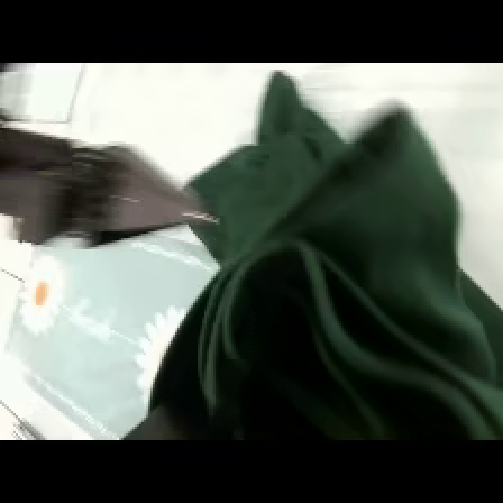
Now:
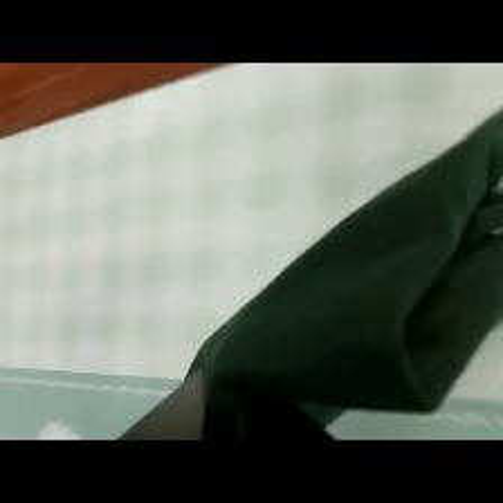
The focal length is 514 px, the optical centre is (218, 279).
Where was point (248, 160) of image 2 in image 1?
out of view
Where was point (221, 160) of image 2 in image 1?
out of view
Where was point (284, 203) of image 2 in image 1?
out of view
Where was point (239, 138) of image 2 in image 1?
out of view
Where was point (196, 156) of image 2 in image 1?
out of view
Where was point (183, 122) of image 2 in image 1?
out of view
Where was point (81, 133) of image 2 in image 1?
out of view
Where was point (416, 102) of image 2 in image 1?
out of view
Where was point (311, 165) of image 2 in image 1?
out of view
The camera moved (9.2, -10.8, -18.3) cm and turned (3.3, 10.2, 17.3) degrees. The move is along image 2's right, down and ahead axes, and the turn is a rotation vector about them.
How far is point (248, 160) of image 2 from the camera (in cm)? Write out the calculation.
Same point in image 1: out of view, so can't triangulate
Depth ≈ 58.9 cm
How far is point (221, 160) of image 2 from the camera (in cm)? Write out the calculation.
Same point in image 1: out of view, so can't triangulate
Depth ≈ 61.1 cm
